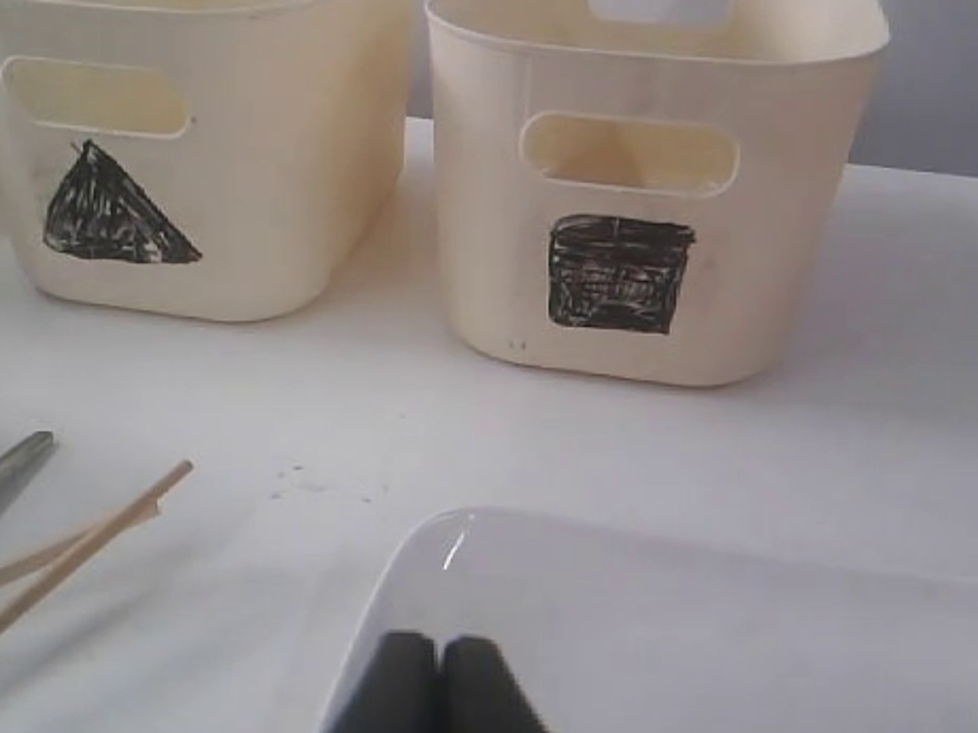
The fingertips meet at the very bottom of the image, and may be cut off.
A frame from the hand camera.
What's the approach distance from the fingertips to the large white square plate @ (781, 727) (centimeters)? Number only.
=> 16.5
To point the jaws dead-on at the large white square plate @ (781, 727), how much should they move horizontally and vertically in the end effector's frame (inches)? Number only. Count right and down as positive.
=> (+4.2, +5.0)
